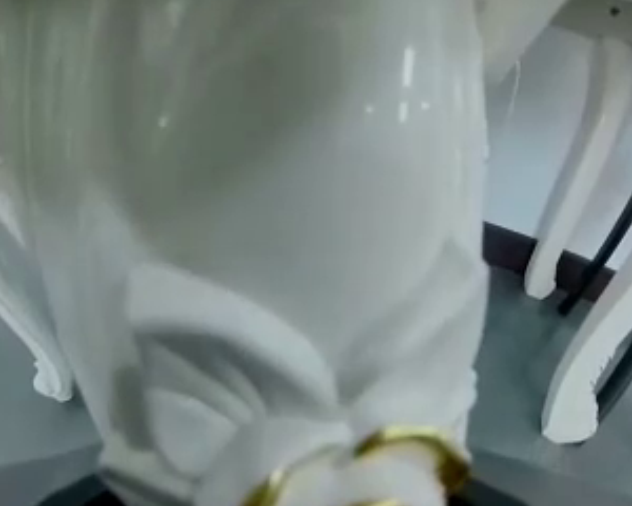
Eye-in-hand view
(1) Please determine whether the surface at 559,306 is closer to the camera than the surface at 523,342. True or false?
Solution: False
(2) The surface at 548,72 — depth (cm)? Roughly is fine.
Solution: 52 cm
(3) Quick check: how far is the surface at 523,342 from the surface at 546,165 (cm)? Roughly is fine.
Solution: 38 cm
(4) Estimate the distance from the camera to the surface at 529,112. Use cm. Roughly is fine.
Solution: 58 cm
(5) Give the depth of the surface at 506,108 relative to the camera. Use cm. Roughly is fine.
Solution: 59 cm
